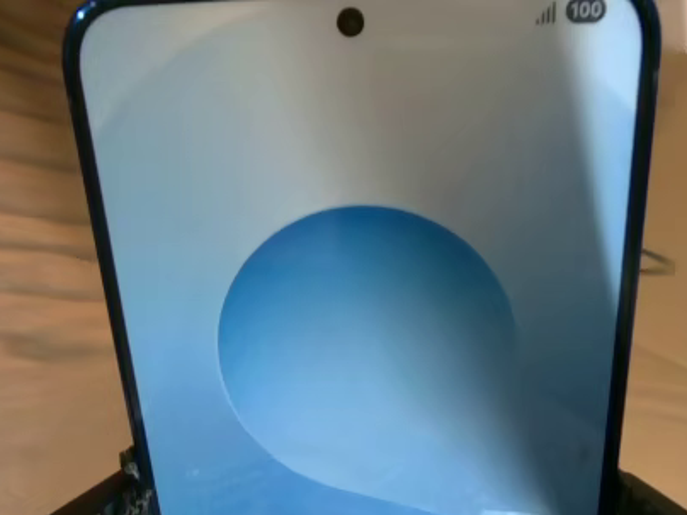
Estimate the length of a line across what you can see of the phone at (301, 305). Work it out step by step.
True size ≈ 7.7 cm
Edges: (109, 305), (633, 305)
Apparent size = 633 − 109 = 524 px
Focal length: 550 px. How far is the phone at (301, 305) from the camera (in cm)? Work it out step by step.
Distance from the camera = focal length × true size ÷ apparent size = 550 × 7.7 ÷ 524 = 8.1 cm
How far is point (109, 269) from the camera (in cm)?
8.0
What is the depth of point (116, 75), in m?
0.07
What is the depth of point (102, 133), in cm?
7.4
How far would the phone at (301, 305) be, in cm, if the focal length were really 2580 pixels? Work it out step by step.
Distance from the camera = focal length × true size ÷ apparent size = 2580 × 7.7 ÷ 524 = 37.9 cm
